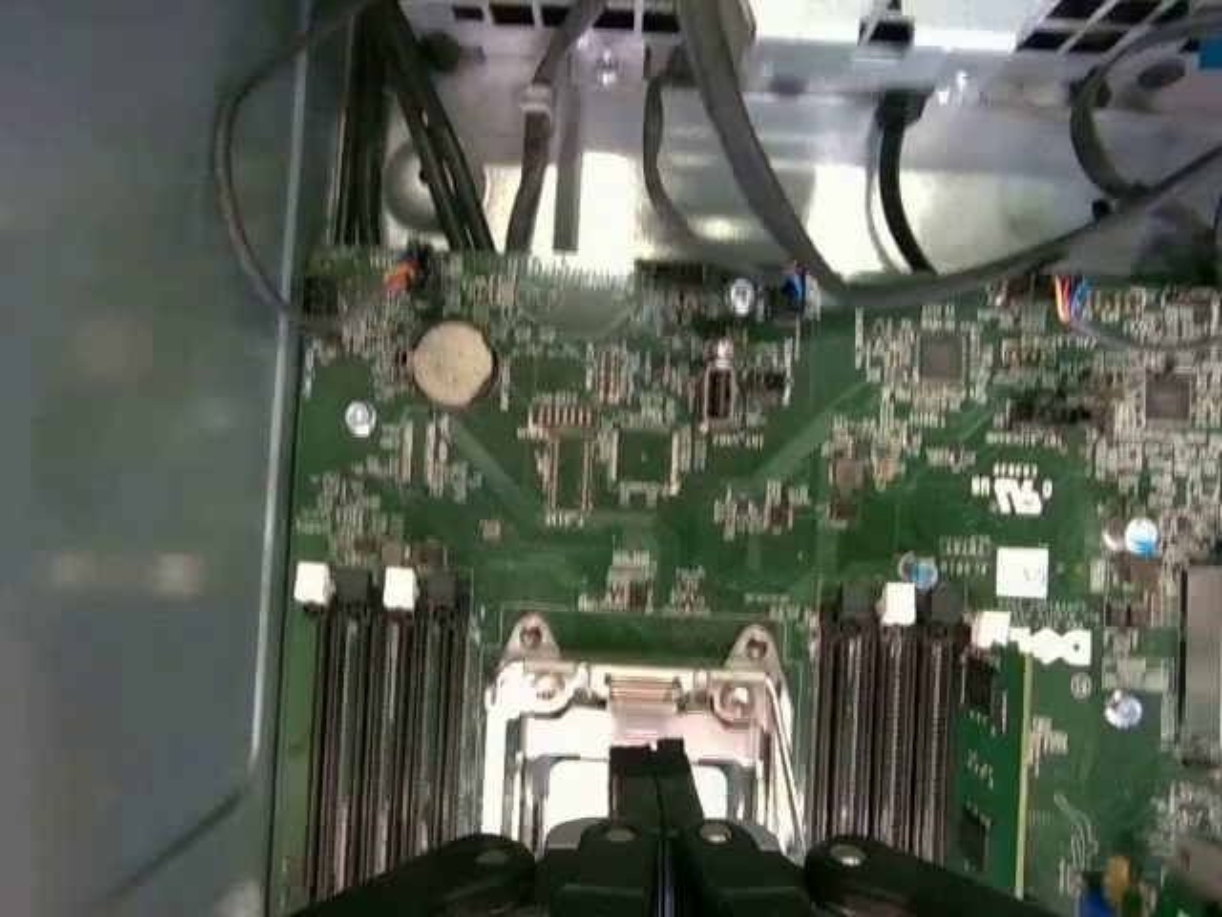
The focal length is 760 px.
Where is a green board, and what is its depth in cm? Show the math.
Position in the image: (969, 438)
Endpoints: (293, 558), (1178, 606)
Size in the image = √((1178 - 293)² + (606 - 558)²) = 886 px
Real size ≈ 22.3 cm
Depth = focal length × real size / size in the image = 760 × 22.3 / 886 = 19.1 cm
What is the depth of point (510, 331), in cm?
19.3
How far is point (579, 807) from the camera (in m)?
0.18
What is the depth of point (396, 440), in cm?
19.2
